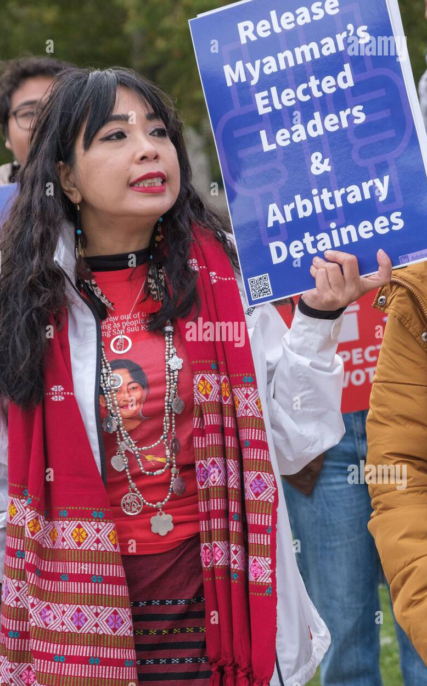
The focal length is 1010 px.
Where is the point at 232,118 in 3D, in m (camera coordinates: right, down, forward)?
(0.05, -0.55, 2.48)

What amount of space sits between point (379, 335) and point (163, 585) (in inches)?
62.3

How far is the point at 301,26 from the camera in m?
2.43

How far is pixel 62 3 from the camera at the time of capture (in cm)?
1277

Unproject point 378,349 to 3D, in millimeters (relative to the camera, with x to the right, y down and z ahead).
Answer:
(612, 22, 3751)

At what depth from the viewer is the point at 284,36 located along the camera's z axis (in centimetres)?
243

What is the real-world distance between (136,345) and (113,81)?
68 centimetres

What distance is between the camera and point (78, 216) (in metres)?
2.77

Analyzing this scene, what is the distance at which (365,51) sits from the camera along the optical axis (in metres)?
2.38

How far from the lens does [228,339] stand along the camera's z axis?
2.53 meters

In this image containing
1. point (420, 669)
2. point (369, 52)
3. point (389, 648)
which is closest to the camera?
point (369, 52)

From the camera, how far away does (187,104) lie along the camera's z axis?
37.3 feet

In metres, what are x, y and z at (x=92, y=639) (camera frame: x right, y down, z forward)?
(-0.29, 0.71, 2.42)

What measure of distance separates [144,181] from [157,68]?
10.8m

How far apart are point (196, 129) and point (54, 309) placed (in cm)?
938

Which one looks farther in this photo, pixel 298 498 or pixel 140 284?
pixel 298 498

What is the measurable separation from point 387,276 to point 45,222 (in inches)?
36.4

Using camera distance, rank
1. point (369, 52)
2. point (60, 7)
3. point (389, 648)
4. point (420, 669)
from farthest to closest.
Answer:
point (60, 7) → point (389, 648) → point (420, 669) → point (369, 52)

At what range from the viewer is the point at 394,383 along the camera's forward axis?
2.43m

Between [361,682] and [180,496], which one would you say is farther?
[361,682]

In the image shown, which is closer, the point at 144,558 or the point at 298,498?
the point at 144,558

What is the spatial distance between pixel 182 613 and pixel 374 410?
2.28 ft

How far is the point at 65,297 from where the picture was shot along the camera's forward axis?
2.60m
